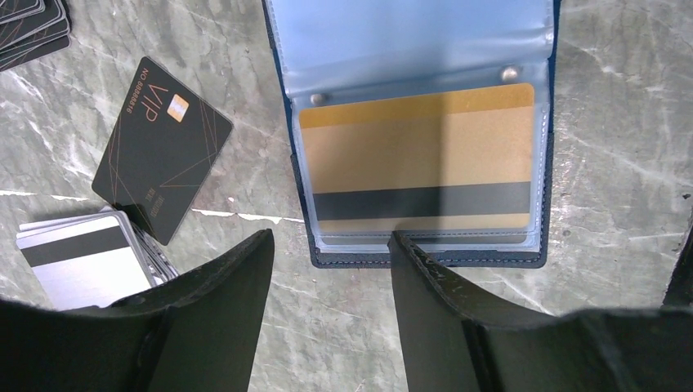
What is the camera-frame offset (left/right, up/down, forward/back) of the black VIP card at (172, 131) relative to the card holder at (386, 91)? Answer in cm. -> left 10.0 cm / down 0.6 cm / forward 4.3 cm
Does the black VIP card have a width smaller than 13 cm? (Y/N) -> Y
